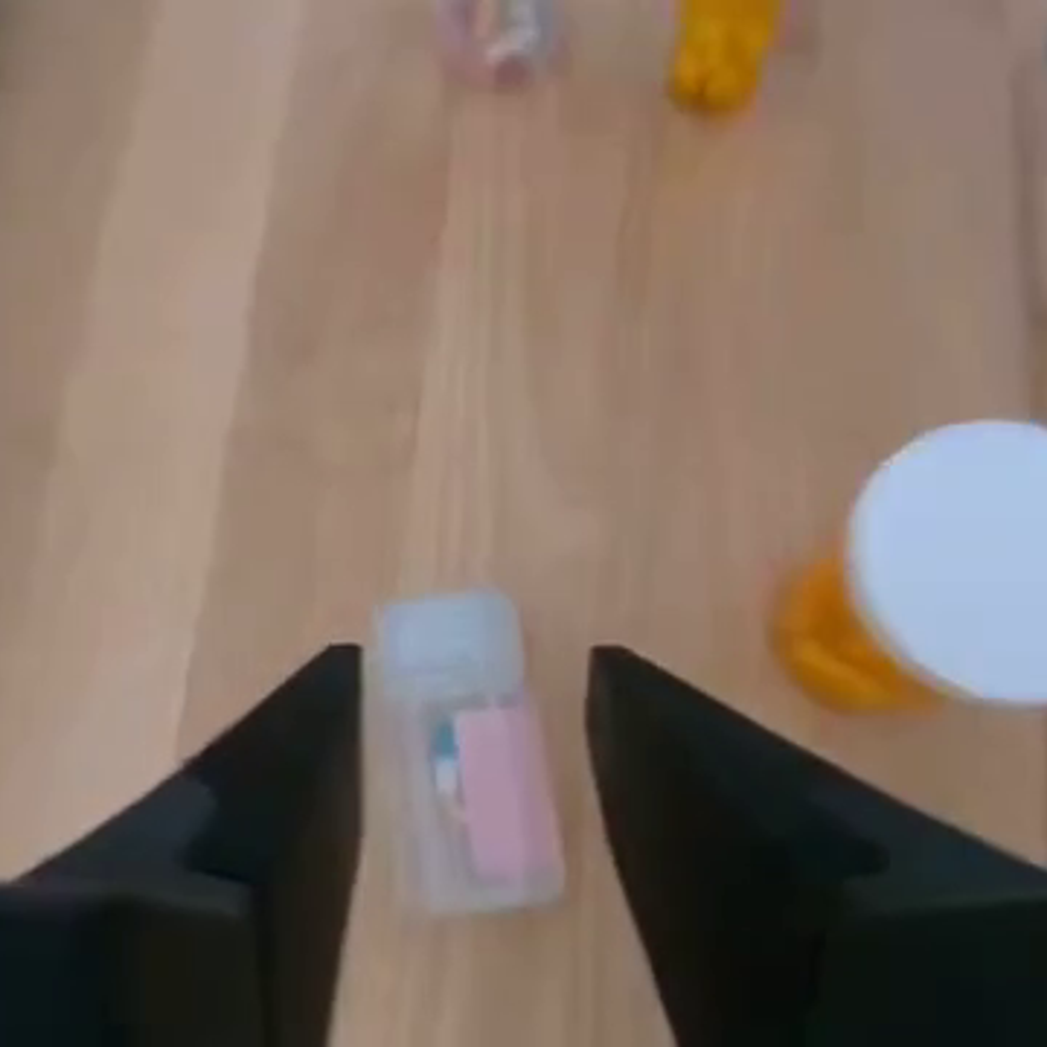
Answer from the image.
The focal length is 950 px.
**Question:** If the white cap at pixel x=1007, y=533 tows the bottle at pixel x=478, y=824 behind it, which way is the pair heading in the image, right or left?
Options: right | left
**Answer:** right

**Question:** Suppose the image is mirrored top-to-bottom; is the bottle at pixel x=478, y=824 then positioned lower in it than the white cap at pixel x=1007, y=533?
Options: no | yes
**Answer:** no

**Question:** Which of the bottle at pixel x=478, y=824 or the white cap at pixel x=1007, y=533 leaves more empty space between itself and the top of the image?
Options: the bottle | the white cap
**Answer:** the bottle

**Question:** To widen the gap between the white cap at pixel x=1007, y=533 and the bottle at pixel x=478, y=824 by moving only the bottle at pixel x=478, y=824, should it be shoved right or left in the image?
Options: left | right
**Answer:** left

